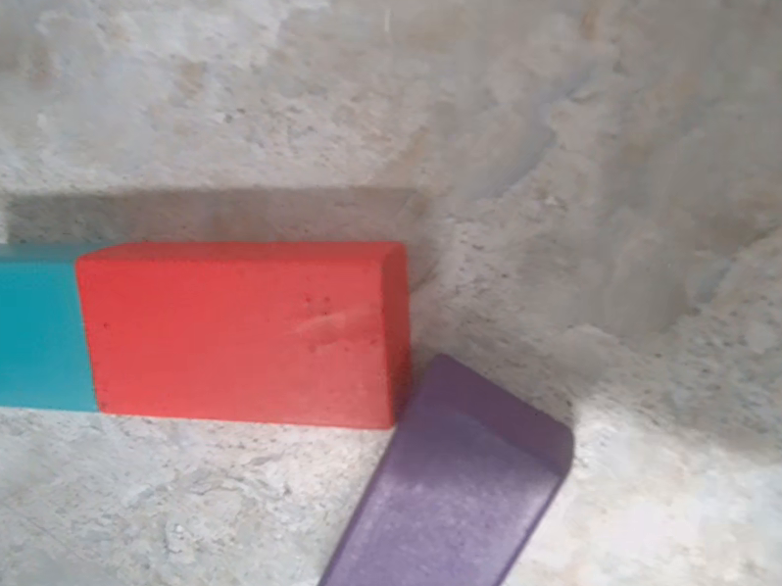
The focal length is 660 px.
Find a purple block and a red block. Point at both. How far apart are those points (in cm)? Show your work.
Purple block: pixel (477, 459), depth ≈ 11.6 cm
Red block: pixel (228, 332), depth ≈ 12.1 cm
Gap across the image ≈ 5.0 cm
Depth gap = 12.1 - 11.6 = 0.5 cm
Total distance = √(gap across the image² + depth gap²) = √(5.0² + 0.5²) = 5.0 cm
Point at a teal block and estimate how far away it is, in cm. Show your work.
Position in the image: (13, 283)
Opposite edges: (20, 405), (25, 245)
Apparent size = √((25 - 20)² + (405 - 245)²) = 160 px
True size ≈ 3.1 cm
Depth = focal length · true size / apparent size = 660 · 3.1 / 160 = 12.8 cm
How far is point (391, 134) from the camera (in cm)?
12.4
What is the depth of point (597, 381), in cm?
12.5
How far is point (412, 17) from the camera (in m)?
0.12
